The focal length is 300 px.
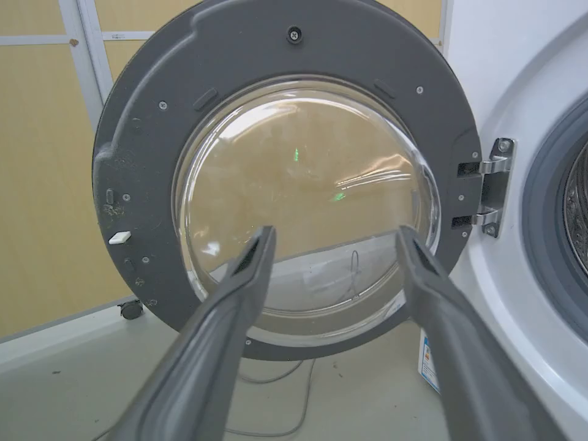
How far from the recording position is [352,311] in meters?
0.351

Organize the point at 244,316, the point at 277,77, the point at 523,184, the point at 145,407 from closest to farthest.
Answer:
the point at 145,407
the point at 244,316
the point at 277,77
the point at 523,184

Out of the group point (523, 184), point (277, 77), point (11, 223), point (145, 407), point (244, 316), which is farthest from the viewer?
point (11, 223)

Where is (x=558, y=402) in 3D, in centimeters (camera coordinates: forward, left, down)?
(33.6, -33.7, 23.5)

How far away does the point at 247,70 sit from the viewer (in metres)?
0.300

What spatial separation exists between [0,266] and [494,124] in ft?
3.614

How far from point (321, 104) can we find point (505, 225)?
30.2 cm

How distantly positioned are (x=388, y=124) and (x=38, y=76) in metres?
0.773

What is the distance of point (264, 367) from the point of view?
74.4cm

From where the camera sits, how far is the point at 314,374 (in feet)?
2.328

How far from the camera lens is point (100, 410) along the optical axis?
0.685 m

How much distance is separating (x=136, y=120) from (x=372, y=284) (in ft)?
1.005

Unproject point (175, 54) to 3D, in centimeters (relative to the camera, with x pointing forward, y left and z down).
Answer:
(29.3, 11.1, -15.6)

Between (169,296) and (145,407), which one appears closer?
(145,407)

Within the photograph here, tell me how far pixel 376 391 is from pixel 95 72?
948 millimetres

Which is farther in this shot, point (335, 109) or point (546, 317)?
point (546, 317)

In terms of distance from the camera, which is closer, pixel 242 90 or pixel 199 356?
pixel 199 356

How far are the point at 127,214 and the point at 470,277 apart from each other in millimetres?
473

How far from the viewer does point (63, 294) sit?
875 millimetres

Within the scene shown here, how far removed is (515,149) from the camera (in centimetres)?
34.9

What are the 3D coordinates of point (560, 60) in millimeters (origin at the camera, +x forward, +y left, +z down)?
(284, -288, -174)

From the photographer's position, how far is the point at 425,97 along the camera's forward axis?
316 millimetres

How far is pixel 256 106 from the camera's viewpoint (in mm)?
310
